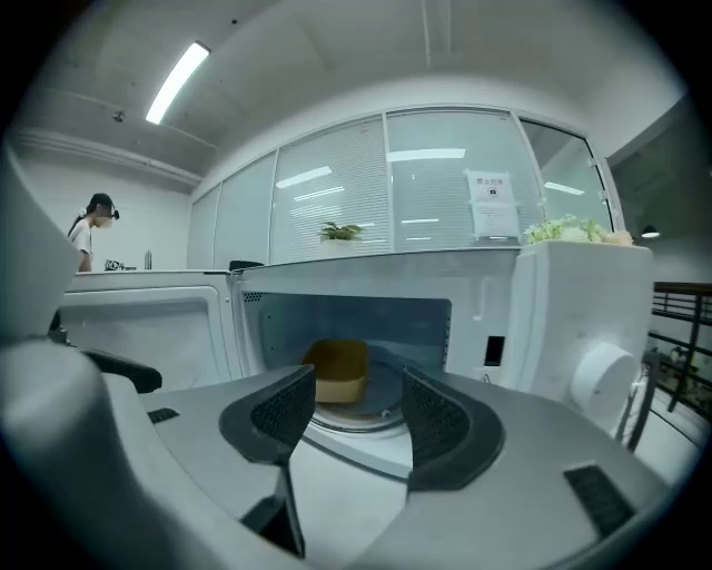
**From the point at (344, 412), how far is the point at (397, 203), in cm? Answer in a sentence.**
The real-world distance between the point at (344, 412) and the point at (397, 203) is approximately 115.1 centimetres.

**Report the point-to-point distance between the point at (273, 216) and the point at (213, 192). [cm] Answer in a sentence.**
A straight line from the point at (273, 216) to the point at (213, 192) would be 157.1 centimetres long.

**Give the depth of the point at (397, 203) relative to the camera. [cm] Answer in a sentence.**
The camera sees the point at (397, 203) at a depth of 104.9 centimetres.

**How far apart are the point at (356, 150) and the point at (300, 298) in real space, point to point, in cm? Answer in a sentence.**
The distance of the point at (356, 150) from the point at (300, 298) is about 134.6 centimetres.

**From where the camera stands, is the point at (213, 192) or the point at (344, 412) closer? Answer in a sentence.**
Of the point at (213, 192) and the point at (344, 412), the lower depth value goes to the point at (344, 412).

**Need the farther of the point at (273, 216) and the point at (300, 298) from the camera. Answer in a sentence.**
Between the point at (273, 216) and the point at (300, 298), the greater distance from the camera belongs to the point at (273, 216).

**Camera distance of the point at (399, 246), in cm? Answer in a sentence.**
The z-distance from the camera to the point at (399, 246) is 105.2 centimetres.

